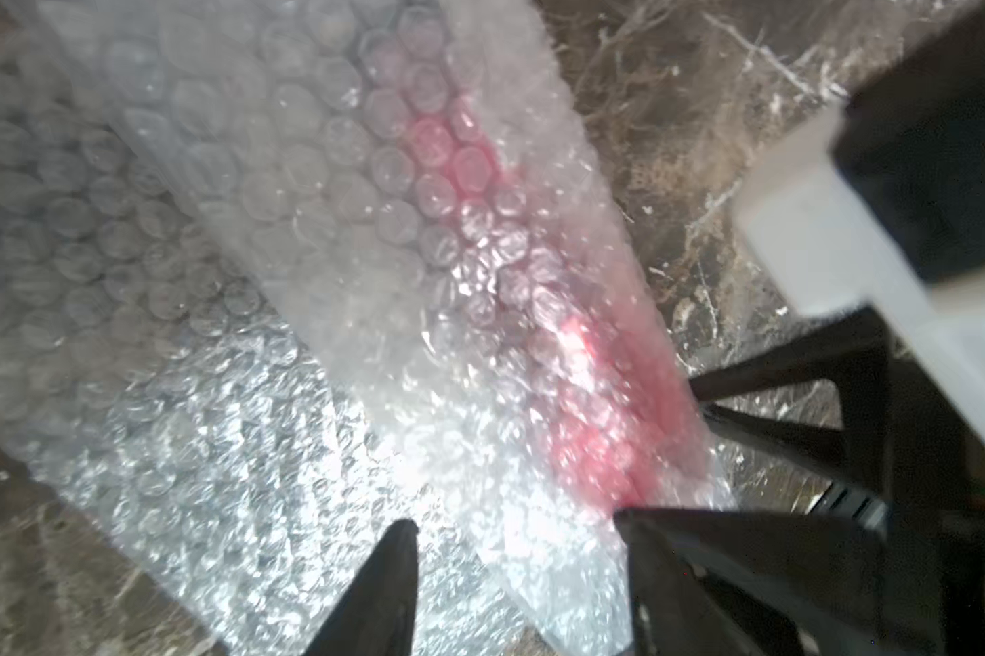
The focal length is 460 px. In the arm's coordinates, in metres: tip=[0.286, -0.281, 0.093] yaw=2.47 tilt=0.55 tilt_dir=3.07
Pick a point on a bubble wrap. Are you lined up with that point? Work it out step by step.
Bubble wrap: pixel (306, 35)
Spot straight below the gripper: (419, 400)
Offset right in the image ≈ -0.029 m
Offset up in the image ≈ 0.112 m
Image right, in the arm's axes = (cos(yaw), sin(yaw)) = (cos(2.47), sin(2.47)) = (-0.783, 0.622)
Image up, in the arm's axes = (-sin(yaw), cos(yaw)) = (-0.622, -0.783)
Move = offset right × image right + offset up × image up = -0.029 × (-0.783, 0.622) + 0.112 × (-0.622, -0.783) = (-0.047, -0.106) m
New position = tip + move = (0.286, -0.281) + (-0.047, -0.106) = (0.239, -0.387) m
Distance to move = √((-0.047)² + (-0.106)²) = 0.116 m
Lined up (within 0.02 m)? 0.116 ≥ 0.02, so no
